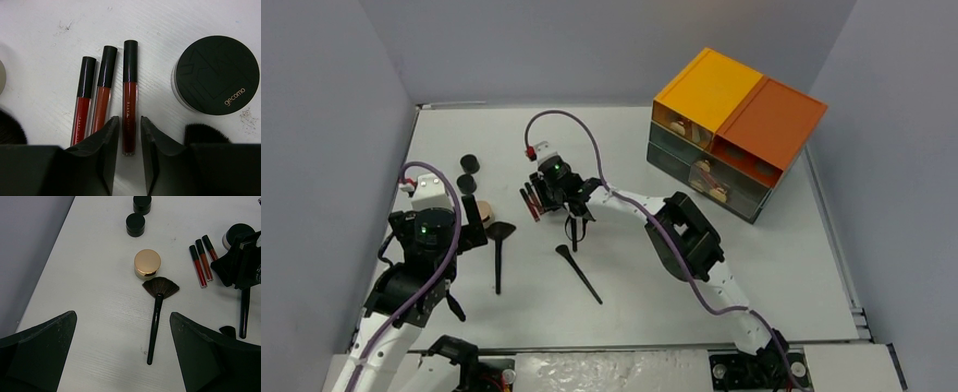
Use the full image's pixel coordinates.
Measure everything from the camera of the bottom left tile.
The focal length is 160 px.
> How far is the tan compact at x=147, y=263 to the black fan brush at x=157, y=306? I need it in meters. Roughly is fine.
0.09 meters
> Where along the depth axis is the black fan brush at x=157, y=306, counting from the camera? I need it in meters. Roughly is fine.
0.34 meters
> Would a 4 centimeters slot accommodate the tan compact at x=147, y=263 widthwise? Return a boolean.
false
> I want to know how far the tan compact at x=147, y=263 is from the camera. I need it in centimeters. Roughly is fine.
33 centimeters
